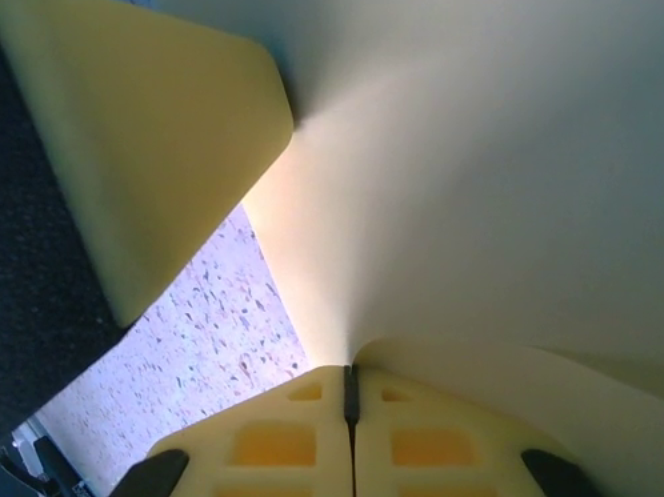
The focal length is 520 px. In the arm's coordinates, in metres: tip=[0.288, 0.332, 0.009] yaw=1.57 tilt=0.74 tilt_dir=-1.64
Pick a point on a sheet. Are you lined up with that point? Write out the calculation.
Sheet: at (518, 143)
Going straight down, the gripper lands at: (362, 387)
Offset right in the picture ≈ 0.024 m
Offset up in the picture ≈ 0.052 m
Picture right, in the arm's axes = (cos(yaw), sin(yaw)) = (cos(1.57), sin(1.57)) = (0.001, 1.000)
Picture up, in the arm's axes = (-sin(yaw), cos(yaw)) = (-1.000, 0.001)
Move = offset right × picture right + offset up × picture up = 0.024 × (0.001, 1.000) + 0.052 × (-1.000, 0.001) = (-0.052, 0.024) m
Goal = tip + move = (0.288, 0.332) + (-0.052, 0.024) = (0.236, 0.356) m
Distance to move = √((-0.052)² + 0.024²) = 0.057 m
Lined up (within 0.02 m)? 0.057 ≥ 0.02, so no
